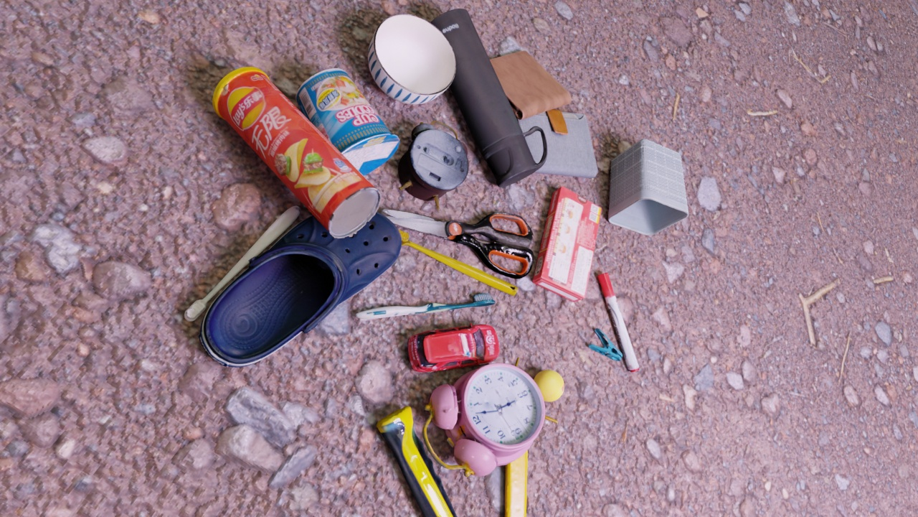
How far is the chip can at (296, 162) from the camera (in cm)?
71.9
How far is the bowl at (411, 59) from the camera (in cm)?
86.8
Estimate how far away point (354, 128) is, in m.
0.740
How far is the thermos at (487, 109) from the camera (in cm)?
91.1
